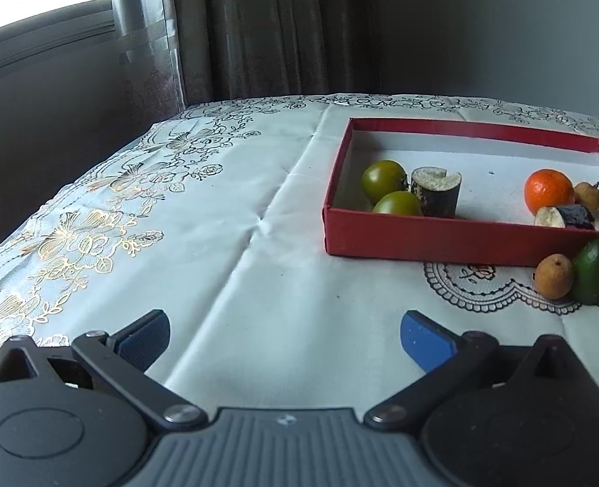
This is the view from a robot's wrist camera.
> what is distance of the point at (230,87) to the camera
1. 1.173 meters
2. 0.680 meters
2.
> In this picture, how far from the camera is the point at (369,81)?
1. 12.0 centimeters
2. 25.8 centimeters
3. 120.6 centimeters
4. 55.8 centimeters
3.
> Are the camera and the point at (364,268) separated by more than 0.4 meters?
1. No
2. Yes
1.
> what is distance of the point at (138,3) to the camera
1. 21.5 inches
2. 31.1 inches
1.
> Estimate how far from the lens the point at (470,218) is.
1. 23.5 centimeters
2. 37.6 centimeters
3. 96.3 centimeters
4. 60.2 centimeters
1.
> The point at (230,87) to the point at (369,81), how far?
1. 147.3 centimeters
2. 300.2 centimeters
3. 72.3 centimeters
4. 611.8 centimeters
3.
